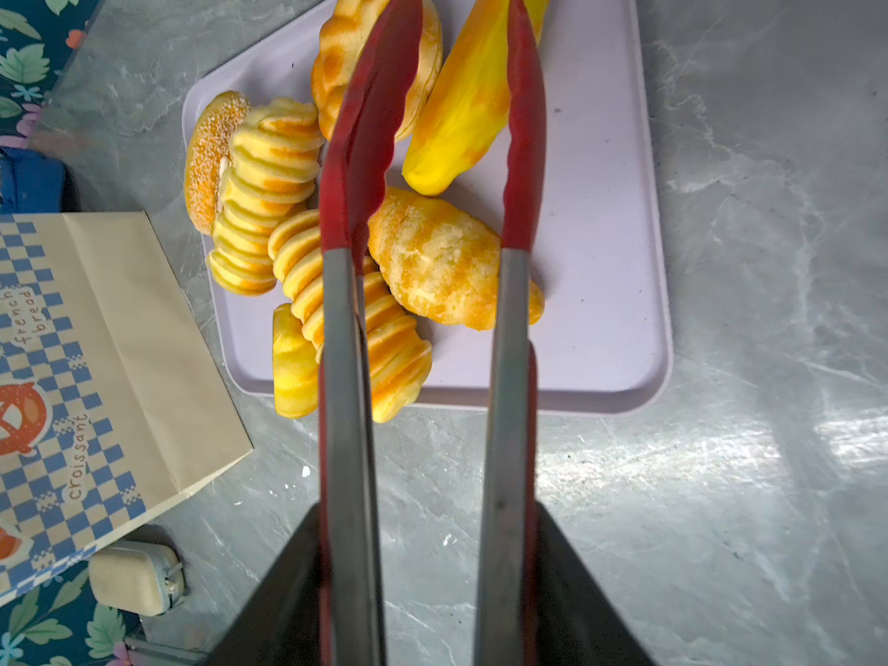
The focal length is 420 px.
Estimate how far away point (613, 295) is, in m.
0.231
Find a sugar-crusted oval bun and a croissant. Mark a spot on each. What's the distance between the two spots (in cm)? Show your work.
Sugar-crusted oval bun: at (218, 119), depth ≈ 30.7 cm
Croissant: at (436, 253), depth ≈ 23.6 cm
Gap across the image ≈ 18.4 cm
Depth gap = 30.7 - 23.6 = 7.1 cm
Distance = √(gap across the image² + depth gap²) = √(18.4² + 7.1²) = 19.7 cm
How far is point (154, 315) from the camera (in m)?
0.419
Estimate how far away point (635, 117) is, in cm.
21.6
